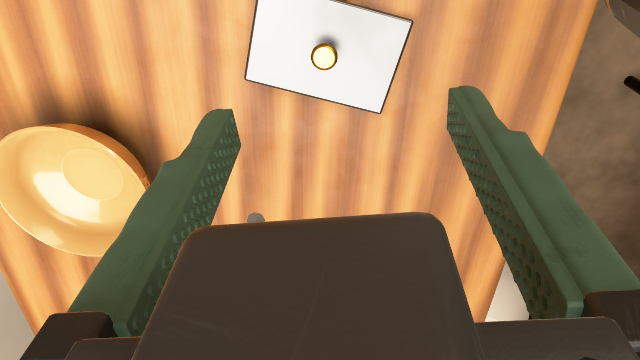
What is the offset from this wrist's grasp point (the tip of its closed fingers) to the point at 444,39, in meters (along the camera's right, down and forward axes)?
(0.096, -0.093, 0.193)

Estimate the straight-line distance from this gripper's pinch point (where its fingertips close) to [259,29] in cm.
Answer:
22.3

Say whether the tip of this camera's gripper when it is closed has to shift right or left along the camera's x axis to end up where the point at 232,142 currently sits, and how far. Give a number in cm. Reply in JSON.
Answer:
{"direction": "left", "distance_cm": 4.1}

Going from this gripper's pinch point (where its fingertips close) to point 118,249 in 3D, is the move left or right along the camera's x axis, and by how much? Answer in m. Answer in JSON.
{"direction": "left", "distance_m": 0.055}

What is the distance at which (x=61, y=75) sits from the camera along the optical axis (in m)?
0.395

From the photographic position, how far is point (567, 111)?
4.923 feet

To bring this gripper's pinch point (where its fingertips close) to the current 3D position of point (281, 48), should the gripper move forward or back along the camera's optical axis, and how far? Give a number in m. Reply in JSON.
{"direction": "forward", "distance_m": 0.198}

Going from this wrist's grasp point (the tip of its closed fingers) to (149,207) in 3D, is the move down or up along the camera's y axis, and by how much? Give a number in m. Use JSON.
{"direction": "down", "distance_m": 0.031}

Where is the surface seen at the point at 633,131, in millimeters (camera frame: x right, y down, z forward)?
(1108, -171, 1528)

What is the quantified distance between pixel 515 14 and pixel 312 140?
202 millimetres

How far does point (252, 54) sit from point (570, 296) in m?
0.335

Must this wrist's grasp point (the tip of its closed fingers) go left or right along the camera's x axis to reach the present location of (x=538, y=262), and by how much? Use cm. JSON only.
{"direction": "right", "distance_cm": 3.6}

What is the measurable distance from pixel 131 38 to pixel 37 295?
389 mm

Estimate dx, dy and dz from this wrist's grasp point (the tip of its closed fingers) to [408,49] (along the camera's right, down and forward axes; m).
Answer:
(0.067, -0.087, 0.199)

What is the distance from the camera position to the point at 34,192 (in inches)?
17.45

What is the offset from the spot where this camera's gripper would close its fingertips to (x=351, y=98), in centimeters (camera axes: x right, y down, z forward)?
(2.0, -4.9, 21.9)

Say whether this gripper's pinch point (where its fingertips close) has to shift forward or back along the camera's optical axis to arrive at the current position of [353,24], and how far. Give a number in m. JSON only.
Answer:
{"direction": "forward", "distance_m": 0.185}

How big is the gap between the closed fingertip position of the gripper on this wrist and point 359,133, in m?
0.247

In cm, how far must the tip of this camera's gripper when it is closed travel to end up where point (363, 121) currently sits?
24.2

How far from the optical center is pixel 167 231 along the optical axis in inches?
4.17
